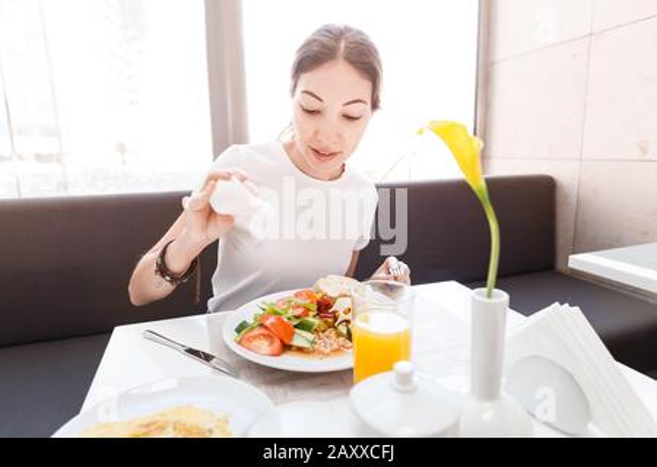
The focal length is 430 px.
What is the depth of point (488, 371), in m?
0.456
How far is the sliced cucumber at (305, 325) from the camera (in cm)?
78.9
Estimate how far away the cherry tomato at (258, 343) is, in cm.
73.2
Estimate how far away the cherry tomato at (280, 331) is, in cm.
75.5
